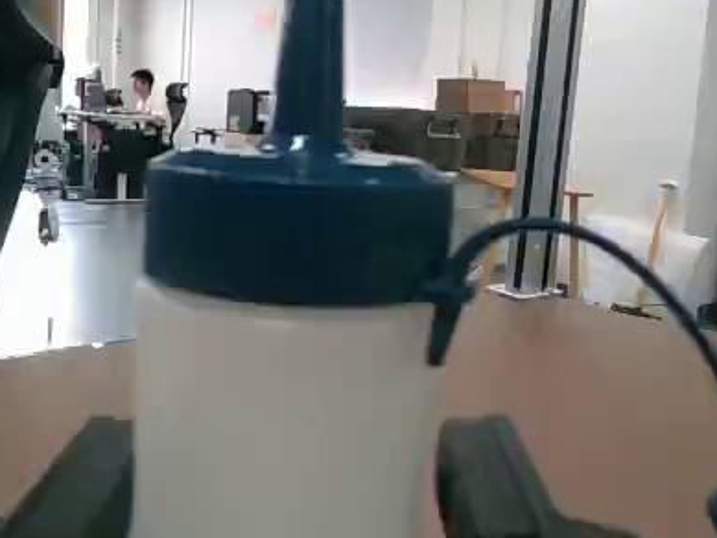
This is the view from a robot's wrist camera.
Point x=625, y=185 or point x=277, y=459, farther from camera? Of point x=625, y=185 and point x=277, y=459, the more remote from the camera is point x=625, y=185.
How far does point x=150, y=43 lie from the point of view of this shot in meters? The distance from the camera to point x=150, y=43 is 6.36 m.
Work out how far point x=74, y=282 is from the camera's viewpoint. I need it in meters. The camera sees point x=74, y=282 at a depth of 3.56 m.
Give the 3D distance separating point x=625, y=185 and point x=74, y=282. I need it in meters. The actual distance between point x=625, y=185 and point x=74, y=282 is close to 2.78 m.
Does point x=638, y=13 lie beyond 1 m of the camera? Yes
Does point x=481, y=148 lie beyond 1 m of the camera? Yes
